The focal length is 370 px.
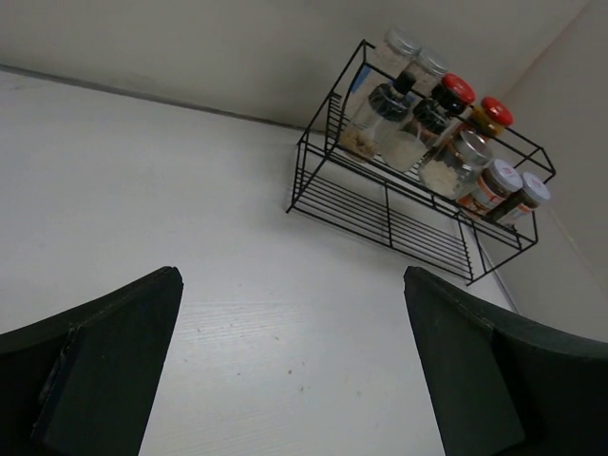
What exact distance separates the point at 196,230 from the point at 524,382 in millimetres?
515

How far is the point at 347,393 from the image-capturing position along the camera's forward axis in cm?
51.2

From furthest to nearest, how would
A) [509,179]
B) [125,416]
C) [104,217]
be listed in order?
[509,179]
[104,217]
[125,416]

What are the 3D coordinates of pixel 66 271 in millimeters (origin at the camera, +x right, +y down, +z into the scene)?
(-279, 44, 427)

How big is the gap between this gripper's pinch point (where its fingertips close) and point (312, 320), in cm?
41.7

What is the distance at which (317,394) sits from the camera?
491mm

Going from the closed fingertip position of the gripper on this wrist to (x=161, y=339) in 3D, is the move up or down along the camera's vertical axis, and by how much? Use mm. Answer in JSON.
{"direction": "down", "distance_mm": 21}

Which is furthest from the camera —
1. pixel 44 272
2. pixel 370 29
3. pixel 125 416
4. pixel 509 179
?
pixel 370 29

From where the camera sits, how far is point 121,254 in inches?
18.48

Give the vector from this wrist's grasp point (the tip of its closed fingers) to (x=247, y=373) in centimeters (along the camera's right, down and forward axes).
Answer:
(-6.8, 15.9, 31.3)

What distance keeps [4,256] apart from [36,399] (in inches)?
17.22

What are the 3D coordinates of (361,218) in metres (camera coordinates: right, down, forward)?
(0.108, -0.028, 0.735)

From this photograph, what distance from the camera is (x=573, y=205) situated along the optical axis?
793 millimetres

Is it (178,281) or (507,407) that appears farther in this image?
(178,281)

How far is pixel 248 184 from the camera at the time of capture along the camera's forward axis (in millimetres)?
640

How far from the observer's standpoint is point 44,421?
7.3cm

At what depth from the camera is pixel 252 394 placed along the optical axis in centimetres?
45.1

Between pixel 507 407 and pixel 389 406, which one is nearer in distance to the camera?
pixel 507 407

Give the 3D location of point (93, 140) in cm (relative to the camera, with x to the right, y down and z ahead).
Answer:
(-31.3, -13.7, 54.1)

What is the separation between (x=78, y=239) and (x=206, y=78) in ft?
1.226

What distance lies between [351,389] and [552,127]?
2.436ft

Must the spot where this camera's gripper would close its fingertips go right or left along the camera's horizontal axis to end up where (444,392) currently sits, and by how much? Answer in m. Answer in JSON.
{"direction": "right", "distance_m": 0.046}

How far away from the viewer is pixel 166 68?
24.81 inches

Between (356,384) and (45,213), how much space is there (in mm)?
466

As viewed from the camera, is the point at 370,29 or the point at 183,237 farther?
the point at 370,29

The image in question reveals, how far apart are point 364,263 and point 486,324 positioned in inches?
23.16

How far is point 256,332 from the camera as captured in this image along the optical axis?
500 mm
